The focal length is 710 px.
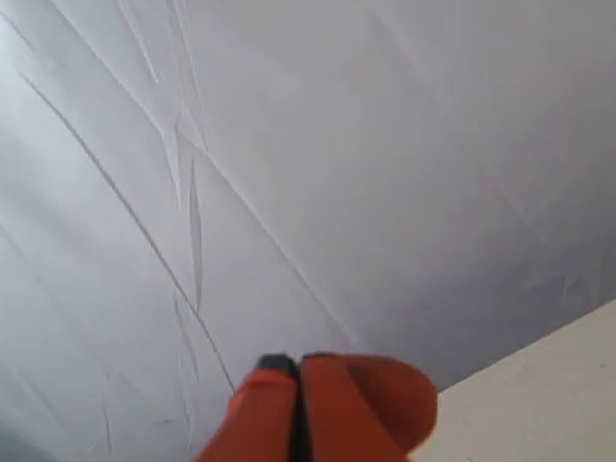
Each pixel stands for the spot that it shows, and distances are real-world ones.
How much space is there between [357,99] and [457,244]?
7.80 inches

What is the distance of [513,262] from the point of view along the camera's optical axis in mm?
801

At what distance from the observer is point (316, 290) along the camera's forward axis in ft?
2.836

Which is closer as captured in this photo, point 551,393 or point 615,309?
point 551,393

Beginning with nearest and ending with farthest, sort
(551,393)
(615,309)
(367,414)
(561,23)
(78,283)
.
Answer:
(367,414) → (551,393) → (615,309) → (561,23) → (78,283)

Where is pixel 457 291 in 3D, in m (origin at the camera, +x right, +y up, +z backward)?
(0.172, -0.070, -0.827)

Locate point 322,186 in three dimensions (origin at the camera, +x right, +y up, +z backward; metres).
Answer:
(0.017, 0.052, -0.816)

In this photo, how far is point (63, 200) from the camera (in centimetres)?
88.3

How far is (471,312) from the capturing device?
0.833 meters

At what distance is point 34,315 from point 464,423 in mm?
584

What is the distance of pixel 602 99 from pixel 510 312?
25.4cm

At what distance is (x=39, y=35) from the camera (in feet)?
2.671

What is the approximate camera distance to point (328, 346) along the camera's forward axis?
0.890 meters

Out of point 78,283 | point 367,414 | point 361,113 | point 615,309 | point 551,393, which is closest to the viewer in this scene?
point 367,414

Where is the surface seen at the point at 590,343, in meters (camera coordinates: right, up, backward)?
(0.247, -0.099, -0.632)

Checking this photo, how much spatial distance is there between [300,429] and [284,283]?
77.2 cm

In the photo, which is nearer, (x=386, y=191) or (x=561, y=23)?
(x=561, y=23)

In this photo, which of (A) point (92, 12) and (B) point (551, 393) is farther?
(A) point (92, 12)

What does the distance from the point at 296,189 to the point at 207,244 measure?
13.5 cm

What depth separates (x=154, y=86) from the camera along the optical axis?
2.660 ft

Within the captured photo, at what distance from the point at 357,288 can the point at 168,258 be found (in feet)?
0.777

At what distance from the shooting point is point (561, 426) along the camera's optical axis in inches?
21.86

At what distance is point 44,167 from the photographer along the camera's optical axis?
34.28 inches
